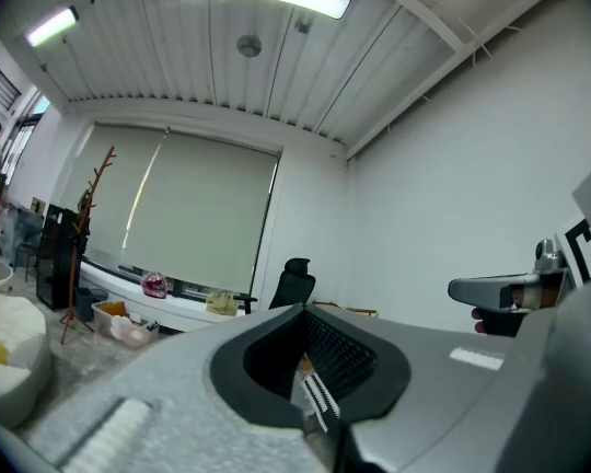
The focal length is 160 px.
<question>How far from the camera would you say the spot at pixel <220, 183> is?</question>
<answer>6.6 feet</answer>
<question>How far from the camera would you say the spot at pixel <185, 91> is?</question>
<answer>5.2 feet</answer>
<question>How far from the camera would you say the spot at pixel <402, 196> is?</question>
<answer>4.5 feet</answer>
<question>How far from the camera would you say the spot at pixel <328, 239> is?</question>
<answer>6.9 feet</answer>
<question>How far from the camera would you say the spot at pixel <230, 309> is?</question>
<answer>5.7 feet</answer>
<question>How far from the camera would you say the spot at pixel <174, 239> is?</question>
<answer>6.0 feet</answer>
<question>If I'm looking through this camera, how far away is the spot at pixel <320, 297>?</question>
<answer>6.5 feet</answer>
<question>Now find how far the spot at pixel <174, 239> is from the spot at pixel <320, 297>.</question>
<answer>6.4 feet</answer>
